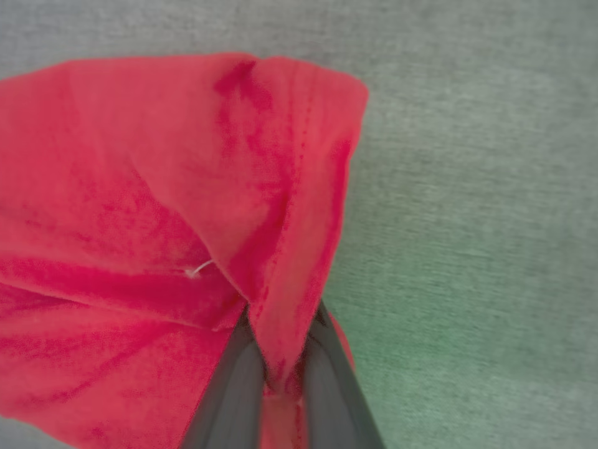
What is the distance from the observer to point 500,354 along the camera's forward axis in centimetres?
10.0

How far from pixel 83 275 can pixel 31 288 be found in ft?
0.073

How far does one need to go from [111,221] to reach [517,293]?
5.13 inches

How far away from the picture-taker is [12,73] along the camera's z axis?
0.100m

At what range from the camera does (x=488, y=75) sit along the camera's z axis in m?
0.090

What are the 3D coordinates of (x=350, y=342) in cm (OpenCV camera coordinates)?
(1.7, 3.9, 10.4)

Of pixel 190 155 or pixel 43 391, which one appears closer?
pixel 190 155

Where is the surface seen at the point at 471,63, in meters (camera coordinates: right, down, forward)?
(0.050, -0.046, 0.090)

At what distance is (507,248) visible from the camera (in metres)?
0.095

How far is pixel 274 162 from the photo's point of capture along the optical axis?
88mm

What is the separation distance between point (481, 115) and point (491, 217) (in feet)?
0.099

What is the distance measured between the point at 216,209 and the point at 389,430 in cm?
9.5

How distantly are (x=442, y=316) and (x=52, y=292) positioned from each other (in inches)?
5.23

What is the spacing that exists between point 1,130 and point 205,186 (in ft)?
0.249

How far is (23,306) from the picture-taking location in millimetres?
109

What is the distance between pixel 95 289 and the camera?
3.99 inches

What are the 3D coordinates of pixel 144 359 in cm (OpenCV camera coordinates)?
(-5.5, 4.8, 10.6)

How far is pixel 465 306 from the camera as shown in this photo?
98 mm

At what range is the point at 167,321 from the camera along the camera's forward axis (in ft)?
0.329
